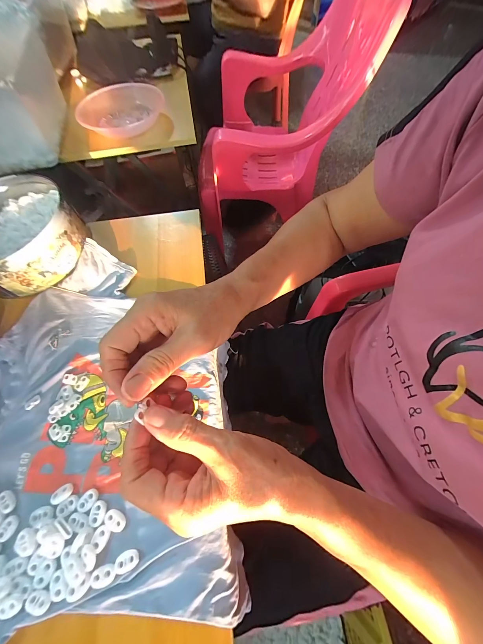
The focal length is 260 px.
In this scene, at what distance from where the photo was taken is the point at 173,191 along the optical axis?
1138 millimetres

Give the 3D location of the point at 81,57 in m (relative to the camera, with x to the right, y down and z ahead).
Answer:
(-0.442, -0.731, 0.722)

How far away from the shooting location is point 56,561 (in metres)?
0.25

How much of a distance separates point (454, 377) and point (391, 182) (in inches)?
7.03

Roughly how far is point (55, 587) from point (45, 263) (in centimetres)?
37.6

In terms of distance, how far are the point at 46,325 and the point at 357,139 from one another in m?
1.64

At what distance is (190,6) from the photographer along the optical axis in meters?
1.29

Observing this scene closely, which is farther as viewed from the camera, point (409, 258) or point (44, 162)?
point (44, 162)

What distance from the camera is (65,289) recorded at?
1.314ft

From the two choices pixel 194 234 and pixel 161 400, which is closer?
pixel 161 400

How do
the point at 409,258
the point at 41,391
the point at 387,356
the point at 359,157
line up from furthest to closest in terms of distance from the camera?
the point at 359,157 → the point at 41,391 → the point at 387,356 → the point at 409,258

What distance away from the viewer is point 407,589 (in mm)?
185

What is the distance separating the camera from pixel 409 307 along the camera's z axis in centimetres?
22.1

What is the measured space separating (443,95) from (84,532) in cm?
49.5

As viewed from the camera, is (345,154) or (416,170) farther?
(345,154)

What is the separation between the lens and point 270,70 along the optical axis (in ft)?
2.90

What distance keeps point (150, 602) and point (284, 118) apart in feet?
6.30

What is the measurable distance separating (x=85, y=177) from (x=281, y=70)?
0.73 metres

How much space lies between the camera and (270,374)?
18.88 inches

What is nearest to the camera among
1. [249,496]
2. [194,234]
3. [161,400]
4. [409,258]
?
[249,496]

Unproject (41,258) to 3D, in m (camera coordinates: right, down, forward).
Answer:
(-0.284, -0.090, 0.371)

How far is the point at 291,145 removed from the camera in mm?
637

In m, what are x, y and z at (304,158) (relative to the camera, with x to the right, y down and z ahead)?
(0.186, -0.486, 0.776)
